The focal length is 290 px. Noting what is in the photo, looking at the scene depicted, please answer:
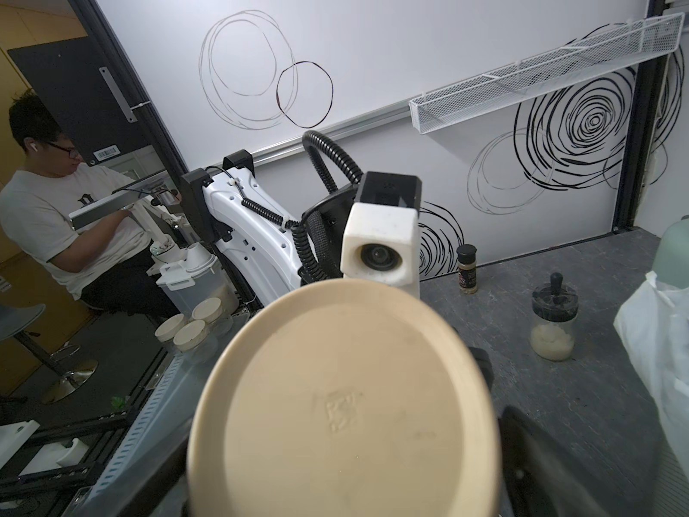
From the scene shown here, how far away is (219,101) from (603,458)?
86.0 centimetres

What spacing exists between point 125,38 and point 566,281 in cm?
101.1

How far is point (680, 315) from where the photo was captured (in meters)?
0.183

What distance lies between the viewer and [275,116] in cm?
63.8

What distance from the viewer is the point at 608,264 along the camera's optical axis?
0.599m

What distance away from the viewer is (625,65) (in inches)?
20.05

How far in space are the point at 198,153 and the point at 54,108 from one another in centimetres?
32.6

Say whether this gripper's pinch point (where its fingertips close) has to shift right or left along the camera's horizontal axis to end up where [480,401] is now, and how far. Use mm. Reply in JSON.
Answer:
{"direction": "right", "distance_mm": 27}

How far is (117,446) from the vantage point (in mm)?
638

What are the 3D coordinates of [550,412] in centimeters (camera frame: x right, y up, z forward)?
(30.8, -21.4, 41.7)

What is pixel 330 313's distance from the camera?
0.085 meters

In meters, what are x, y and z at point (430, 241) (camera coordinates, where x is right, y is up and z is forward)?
(0.233, 0.043, 0.771)

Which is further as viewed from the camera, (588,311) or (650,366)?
(588,311)

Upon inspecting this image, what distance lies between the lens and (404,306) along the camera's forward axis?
3.23 inches

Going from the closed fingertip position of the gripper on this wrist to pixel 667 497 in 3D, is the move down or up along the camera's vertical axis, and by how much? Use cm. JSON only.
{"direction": "down", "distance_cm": 12.2}

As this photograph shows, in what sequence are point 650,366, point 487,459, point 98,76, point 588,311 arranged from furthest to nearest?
point 98,76 > point 588,311 > point 650,366 > point 487,459

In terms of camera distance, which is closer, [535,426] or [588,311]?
[535,426]

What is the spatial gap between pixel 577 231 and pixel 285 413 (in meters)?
0.922

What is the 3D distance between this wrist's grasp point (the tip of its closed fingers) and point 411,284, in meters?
0.060

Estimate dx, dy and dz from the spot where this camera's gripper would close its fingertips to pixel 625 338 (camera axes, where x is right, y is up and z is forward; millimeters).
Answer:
(229, -12, 135)

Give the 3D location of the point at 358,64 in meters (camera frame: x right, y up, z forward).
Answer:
(0.029, 0.367, 0.584)

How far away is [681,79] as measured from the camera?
0.526m

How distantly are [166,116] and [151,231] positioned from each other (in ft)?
2.603

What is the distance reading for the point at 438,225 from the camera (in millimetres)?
750

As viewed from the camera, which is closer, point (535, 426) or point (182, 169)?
point (535, 426)

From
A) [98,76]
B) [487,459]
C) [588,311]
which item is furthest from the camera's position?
[98,76]

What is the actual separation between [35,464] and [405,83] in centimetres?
109.5
